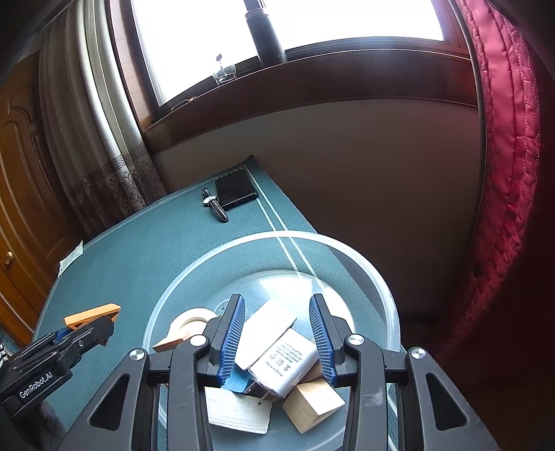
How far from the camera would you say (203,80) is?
509mm

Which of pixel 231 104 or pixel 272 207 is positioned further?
pixel 231 104

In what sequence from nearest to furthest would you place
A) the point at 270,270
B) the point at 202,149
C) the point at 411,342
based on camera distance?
the point at 270,270, the point at 202,149, the point at 411,342

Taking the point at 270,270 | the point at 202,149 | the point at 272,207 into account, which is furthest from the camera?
the point at 202,149

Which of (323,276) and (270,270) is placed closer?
(323,276)

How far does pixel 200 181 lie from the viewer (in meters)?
0.56

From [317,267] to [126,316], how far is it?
27.5 centimetres

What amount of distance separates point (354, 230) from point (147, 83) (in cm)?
95.5

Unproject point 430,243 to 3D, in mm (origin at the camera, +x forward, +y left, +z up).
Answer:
(491, -428, 3)

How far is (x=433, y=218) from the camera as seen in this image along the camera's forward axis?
1.465 ft

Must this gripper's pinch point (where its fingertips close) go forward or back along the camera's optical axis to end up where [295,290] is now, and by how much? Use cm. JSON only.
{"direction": "forward", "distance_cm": 8.5}

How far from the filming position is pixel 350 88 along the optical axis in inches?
13.47

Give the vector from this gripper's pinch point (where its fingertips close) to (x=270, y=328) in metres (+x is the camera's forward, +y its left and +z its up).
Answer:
(0.025, 0.008, -0.028)

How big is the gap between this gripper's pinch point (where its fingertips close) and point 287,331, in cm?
3.2

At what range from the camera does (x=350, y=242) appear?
0.61 meters

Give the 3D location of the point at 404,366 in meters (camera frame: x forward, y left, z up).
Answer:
(0.063, -0.049, -0.048)

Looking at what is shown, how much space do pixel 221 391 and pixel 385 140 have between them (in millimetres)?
508

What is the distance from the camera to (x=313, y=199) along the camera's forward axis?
56.8 cm

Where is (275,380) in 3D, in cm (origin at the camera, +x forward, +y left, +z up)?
(11.8, 0.2, -8.7)

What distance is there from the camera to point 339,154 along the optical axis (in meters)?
0.46

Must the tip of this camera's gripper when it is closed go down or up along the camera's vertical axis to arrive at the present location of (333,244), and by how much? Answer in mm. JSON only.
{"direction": "up", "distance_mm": 36}

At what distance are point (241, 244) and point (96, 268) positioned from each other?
42.0 cm

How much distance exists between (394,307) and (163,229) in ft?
1.40

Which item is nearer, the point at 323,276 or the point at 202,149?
the point at 323,276

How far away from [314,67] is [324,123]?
0.447 ft

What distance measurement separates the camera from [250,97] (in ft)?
1.43

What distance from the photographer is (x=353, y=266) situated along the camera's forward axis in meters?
0.19
